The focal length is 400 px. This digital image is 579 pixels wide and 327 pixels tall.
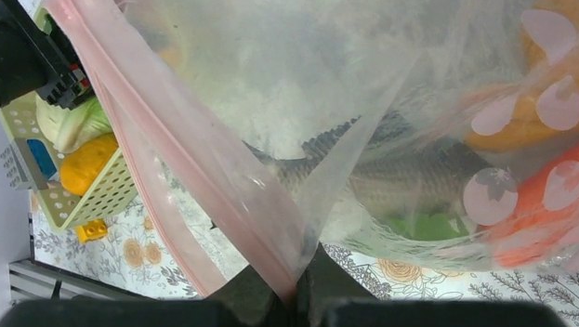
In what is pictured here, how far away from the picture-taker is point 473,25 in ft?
0.964

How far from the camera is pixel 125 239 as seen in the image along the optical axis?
1.760 feet

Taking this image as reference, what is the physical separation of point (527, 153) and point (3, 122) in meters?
0.579

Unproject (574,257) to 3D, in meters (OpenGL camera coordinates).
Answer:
(0.200, -0.066, -0.273)

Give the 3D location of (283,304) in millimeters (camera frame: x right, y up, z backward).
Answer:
(-1, -27, -75)

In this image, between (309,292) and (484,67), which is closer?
(309,292)

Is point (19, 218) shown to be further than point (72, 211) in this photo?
Yes

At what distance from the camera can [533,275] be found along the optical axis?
287mm

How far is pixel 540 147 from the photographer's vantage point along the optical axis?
0.252 meters

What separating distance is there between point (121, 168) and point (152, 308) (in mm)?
427

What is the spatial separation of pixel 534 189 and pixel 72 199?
502 millimetres

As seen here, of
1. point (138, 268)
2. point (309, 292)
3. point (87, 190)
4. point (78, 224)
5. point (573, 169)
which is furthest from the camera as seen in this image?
point (138, 268)

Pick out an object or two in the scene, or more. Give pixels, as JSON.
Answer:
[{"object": "pink zipper", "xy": [169, 149]}, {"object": "zip-top bag", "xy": [299, 74]}]

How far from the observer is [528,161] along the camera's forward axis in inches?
9.95

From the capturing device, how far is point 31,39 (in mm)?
309

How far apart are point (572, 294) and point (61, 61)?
419 mm

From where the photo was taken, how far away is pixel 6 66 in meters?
0.307

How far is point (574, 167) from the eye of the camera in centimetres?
24.3
